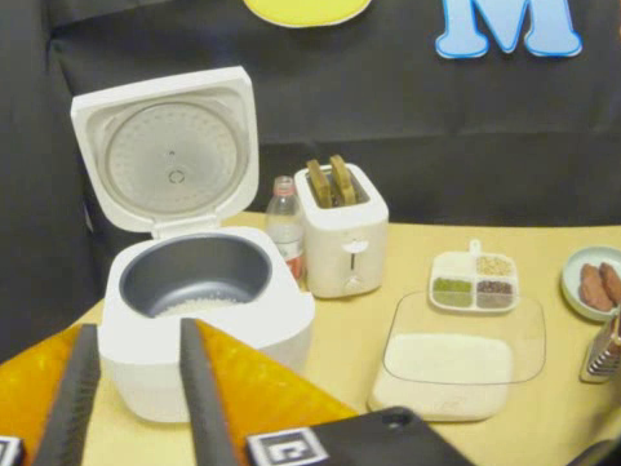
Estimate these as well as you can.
[request] The bottle at pixel (285,227) from the spot at (13,263), distance? Reply in plain English.
[reply] Straight-line distance, the bottle at pixel (285,227) to the spot at (13,263): 28.8 inches.
[request] Depth of the bottle at pixel (285,227) from the viewer? Use a full sentence.
[reply] In camera coordinates, the bottle at pixel (285,227) has a depth of 27.3 inches.
[request] Determine whether the spot at (360,227) or the spot at (13,263) is closer to the camera. Use a full sentence.
[reply] Looking at the spot at (360,227) and the spot at (13,263), the camera sits closer to the spot at (360,227).
